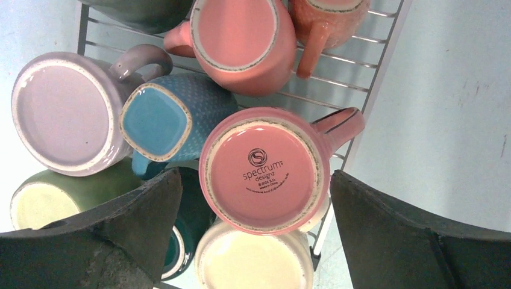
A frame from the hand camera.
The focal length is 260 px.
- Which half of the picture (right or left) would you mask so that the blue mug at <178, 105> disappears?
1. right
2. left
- 2
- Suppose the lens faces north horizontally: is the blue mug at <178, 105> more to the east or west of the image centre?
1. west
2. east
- 1
